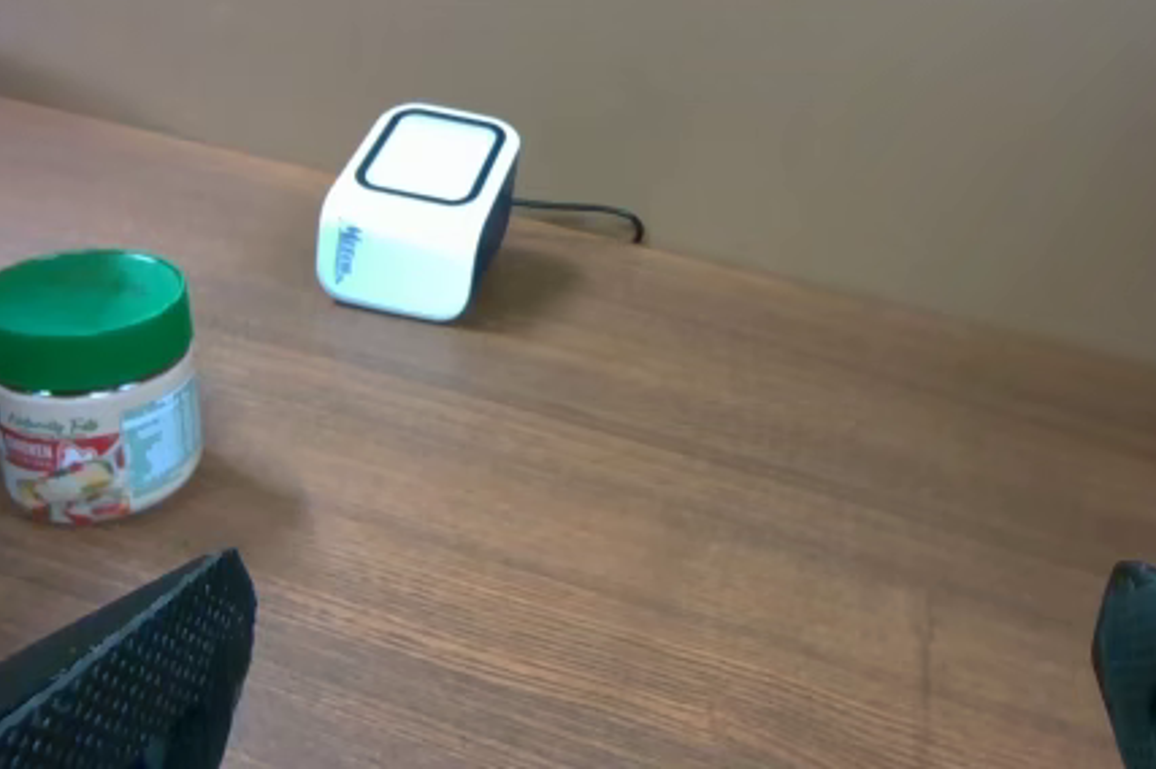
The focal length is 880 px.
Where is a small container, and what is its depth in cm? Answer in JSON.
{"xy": [82, 326], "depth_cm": 29.5}
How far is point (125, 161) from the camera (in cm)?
62.1
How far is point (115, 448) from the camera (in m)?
0.31
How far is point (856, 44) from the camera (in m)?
0.56
